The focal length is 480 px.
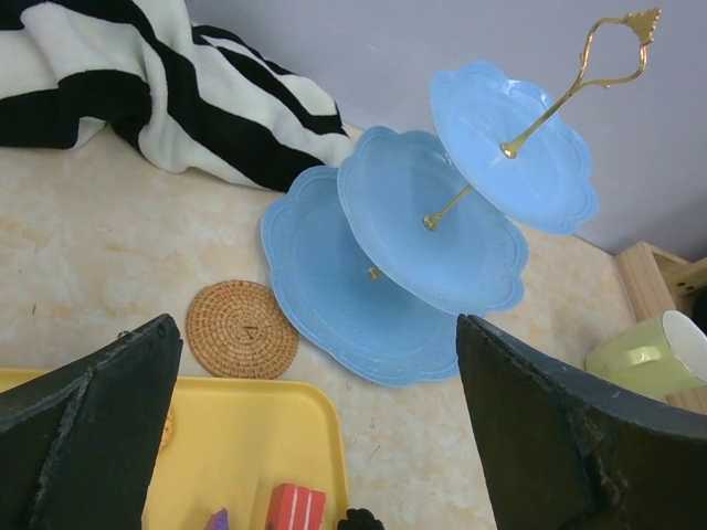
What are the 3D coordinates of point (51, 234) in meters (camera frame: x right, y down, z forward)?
(-0.246, -0.025, 0.368)

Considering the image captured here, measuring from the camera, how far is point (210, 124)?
1.485 feet

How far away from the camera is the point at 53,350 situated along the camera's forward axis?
32.7 centimetres

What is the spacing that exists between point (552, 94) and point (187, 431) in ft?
1.93

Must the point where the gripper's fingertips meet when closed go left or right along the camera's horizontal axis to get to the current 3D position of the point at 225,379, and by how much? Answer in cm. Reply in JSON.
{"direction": "left", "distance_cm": 8.8}

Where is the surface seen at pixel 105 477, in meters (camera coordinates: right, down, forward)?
(-0.051, 0.044, 0.093)

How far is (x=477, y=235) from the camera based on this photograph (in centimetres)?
46.5

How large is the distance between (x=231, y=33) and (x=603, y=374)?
59.9cm

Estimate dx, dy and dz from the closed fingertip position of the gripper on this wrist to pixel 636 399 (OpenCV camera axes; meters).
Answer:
(0.063, 0.005, -0.059)

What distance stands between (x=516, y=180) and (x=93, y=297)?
0.34 m

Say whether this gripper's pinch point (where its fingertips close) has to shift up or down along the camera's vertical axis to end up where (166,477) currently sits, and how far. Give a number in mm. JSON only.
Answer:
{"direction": "down", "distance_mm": 127}

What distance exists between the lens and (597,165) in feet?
2.34

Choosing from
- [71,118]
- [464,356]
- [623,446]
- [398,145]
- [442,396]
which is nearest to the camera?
[623,446]

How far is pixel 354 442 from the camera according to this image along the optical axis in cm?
40.9

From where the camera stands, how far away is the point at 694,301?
2.566 ft

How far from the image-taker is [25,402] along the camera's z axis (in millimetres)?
78

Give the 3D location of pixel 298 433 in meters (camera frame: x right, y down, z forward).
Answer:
(-0.045, 0.136, 0.381)

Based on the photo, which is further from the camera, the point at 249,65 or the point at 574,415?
the point at 249,65

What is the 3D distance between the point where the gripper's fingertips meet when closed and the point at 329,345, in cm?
29.0

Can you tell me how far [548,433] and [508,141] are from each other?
0.32 metres

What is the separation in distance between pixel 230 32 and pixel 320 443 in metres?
0.48

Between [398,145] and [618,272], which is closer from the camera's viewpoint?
[398,145]

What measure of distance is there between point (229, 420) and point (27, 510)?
306mm

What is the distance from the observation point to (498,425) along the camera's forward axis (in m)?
0.12

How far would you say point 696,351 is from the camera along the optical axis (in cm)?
54.7

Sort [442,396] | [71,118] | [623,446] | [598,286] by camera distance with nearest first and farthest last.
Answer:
[623,446]
[71,118]
[442,396]
[598,286]

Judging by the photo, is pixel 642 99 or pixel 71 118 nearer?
pixel 71 118
